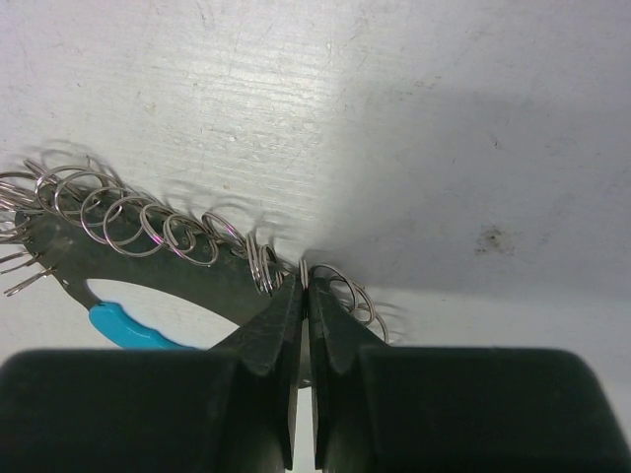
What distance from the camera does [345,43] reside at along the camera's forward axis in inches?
3.84

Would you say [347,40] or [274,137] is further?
[274,137]

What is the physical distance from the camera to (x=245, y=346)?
79mm

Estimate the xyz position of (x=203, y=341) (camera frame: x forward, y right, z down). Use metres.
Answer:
(0.211, -0.060, 0.058)

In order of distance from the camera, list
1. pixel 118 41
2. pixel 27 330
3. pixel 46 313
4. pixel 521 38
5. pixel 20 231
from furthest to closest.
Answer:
pixel 27 330 → pixel 46 313 → pixel 20 231 → pixel 118 41 → pixel 521 38

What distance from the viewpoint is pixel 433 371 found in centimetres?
3.2

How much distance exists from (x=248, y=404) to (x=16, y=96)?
5.74 inches

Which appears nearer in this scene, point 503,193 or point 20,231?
point 503,193

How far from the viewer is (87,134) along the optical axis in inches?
5.36

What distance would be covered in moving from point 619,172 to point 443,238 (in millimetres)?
50

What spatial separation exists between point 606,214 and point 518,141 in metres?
0.036

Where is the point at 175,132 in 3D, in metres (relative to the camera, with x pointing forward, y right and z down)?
(0.127, -0.045, -0.034)

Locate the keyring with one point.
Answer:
(177, 281)

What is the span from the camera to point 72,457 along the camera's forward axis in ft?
0.091

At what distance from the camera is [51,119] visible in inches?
5.34

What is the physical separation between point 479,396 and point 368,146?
0.092 m

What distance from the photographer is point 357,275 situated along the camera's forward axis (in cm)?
15.0

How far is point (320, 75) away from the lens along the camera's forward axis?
104 mm
